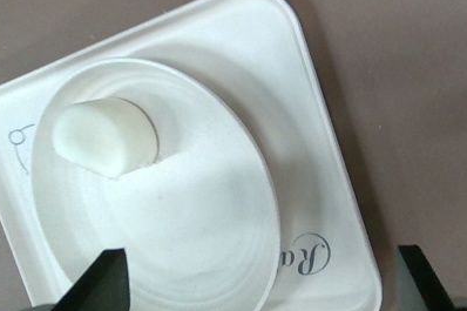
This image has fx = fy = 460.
If you covered the left half of this photo with your hand, would most of the bun @ x=105, y=134 still be visible?
no
If the wrist turned the camera away from the bun @ x=105, y=134, would it be turning left or right?
right
